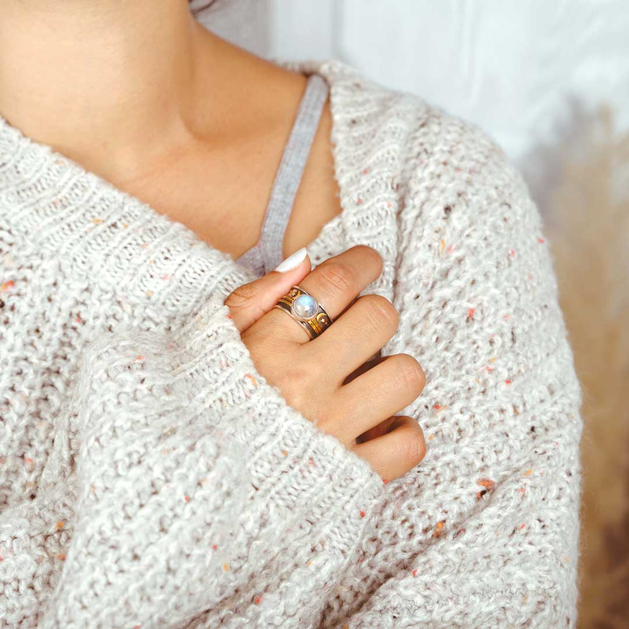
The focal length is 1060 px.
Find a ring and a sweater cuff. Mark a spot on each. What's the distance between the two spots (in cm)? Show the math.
Ring: at (305, 311), depth ≈ 45.1 cm
Sweater cuff: at (278, 432), depth ≈ 43.0 cm
Difference in the image plane ≈ 5.0 cm
Depth difference = 45.1 - 43.0 = 2.1 cm
Straight-line distance = sqrt(difference in the image plane^2 + depth difference^2) = sqrt(5.0^2 + 2.1^2) = 5.4 cm
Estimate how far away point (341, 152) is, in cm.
52.4
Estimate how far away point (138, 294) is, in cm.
46.2
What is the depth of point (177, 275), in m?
0.464
